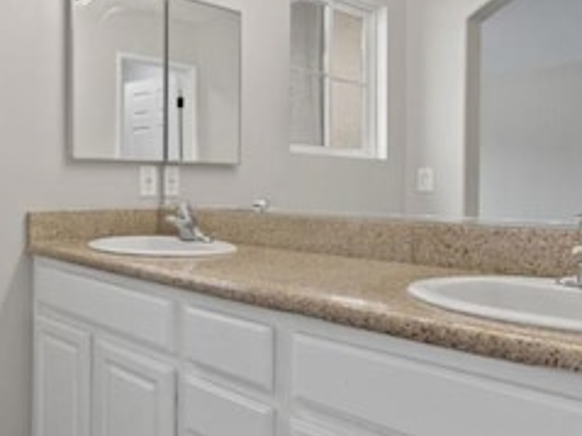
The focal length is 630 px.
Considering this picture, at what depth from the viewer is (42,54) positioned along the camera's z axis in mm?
1886

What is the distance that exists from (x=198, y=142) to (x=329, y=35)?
64 centimetres

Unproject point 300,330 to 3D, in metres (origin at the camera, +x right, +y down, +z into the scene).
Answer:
(0.00, 0.19, 1.14)

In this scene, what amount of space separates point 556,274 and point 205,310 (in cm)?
73

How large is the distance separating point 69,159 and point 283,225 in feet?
2.41

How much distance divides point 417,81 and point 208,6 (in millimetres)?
866

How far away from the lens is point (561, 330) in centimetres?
93

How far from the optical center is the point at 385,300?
3.65 ft

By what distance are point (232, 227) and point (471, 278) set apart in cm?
93

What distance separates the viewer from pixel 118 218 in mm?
2129

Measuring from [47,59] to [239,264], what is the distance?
0.96m

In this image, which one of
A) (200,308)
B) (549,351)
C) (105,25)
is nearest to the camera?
(549,351)

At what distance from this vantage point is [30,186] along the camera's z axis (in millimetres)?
1868

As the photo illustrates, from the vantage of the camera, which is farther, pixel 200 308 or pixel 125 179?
pixel 125 179

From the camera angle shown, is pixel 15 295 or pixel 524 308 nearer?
pixel 524 308

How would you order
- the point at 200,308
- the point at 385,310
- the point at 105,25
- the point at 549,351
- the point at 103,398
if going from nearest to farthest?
the point at 549,351 < the point at 385,310 < the point at 200,308 < the point at 103,398 < the point at 105,25

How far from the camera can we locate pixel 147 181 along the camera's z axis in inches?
87.8

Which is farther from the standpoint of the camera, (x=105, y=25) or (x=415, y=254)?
(x=105, y=25)

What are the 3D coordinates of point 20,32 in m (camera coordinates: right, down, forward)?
(-0.86, -0.59, 1.82)

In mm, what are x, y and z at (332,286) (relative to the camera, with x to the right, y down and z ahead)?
(63, 127, 1263)

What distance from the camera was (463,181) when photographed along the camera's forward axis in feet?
5.37

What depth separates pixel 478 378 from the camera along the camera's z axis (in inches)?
36.9

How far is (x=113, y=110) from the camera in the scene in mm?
2094
